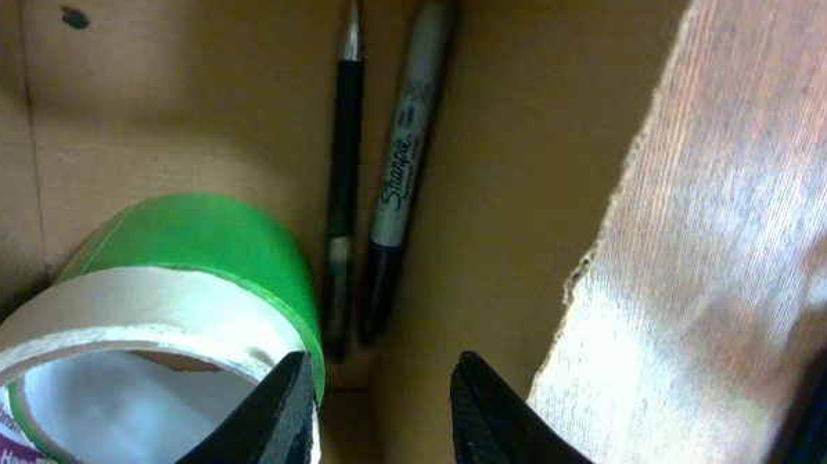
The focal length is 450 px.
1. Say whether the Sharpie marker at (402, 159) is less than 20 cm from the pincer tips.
Yes
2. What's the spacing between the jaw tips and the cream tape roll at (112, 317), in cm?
It's 6.0 cm.
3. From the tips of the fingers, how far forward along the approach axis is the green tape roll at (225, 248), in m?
Close to 0.043 m.
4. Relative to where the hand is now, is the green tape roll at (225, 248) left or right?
I'm going with left.
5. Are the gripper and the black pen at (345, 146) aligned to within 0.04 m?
Yes
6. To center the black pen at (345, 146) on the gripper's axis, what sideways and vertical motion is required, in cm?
Move 1.6 cm left and 2.4 cm up.
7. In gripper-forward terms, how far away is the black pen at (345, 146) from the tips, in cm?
8.5 cm or so.
